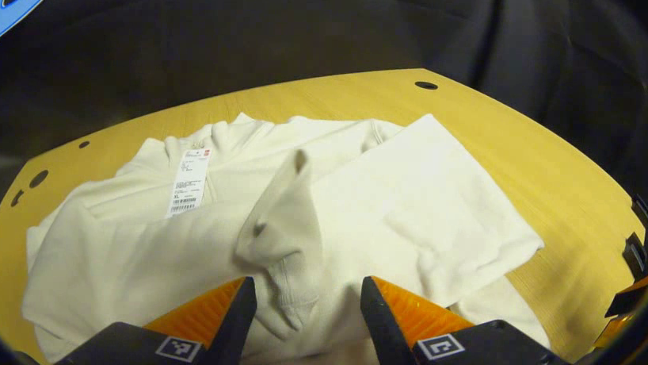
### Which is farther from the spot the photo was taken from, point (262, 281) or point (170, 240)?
point (170, 240)

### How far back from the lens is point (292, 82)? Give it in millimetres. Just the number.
481

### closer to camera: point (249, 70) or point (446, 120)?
point (446, 120)

